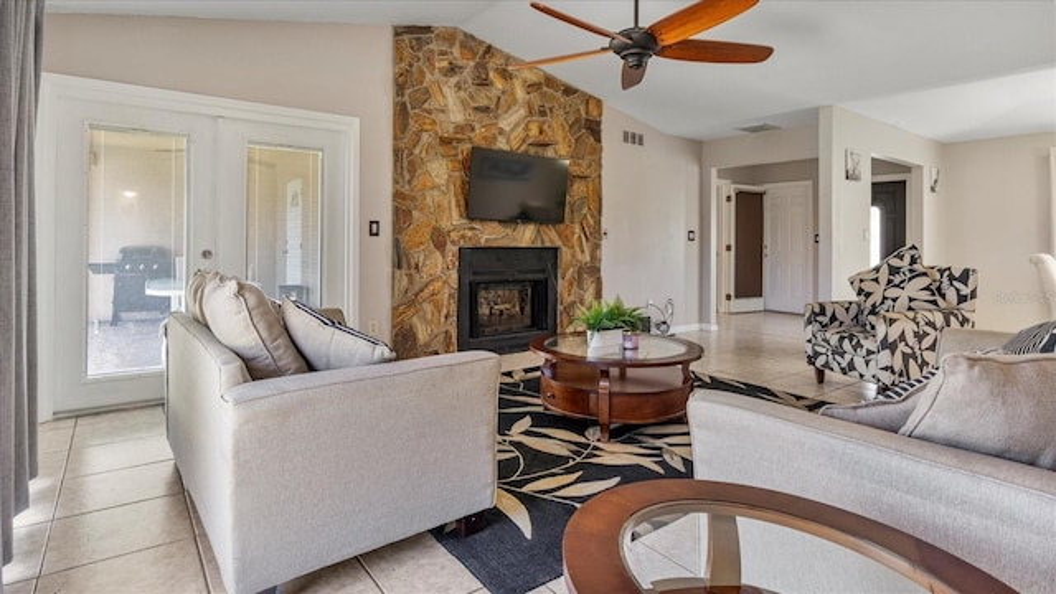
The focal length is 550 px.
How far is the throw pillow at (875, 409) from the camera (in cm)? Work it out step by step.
Opposite edges: (819, 412), (937, 371)
Real size ≈ 26.5 cm
Apparent size = √((937 - 819)² + (412 - 371)²) = 125 px
Depth = focal length · real size / apparent size = 550 · 26.5 / 125 = 116.6 cm
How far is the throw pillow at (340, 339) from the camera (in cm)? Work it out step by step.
Opposite edges: (280, 303), (395, 359)
Real size ≈ 40.5 cm
Apparent size = √((395 - 280)² + (359 - 303)²) = 128 px
Depth = focal length · real size / apparent size = 550 · 40.5 / 128 = 174.0 cm
